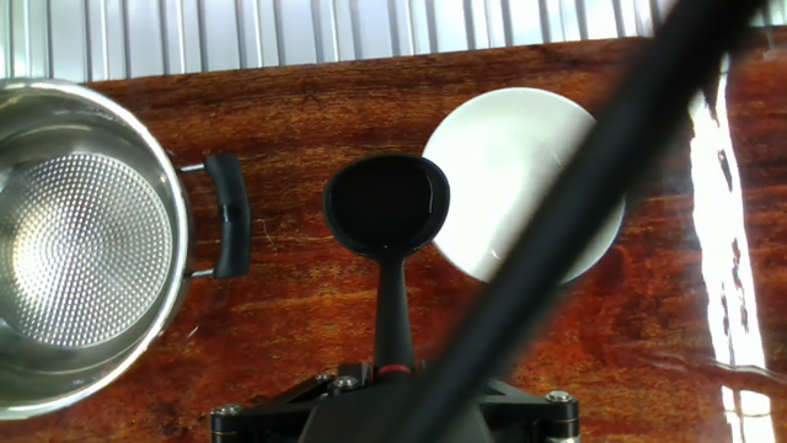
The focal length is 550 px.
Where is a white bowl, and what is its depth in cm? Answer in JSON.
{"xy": [501, 145], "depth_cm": 56.6}
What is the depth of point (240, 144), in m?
0.577
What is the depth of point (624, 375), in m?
0.565
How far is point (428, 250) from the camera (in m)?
0.571
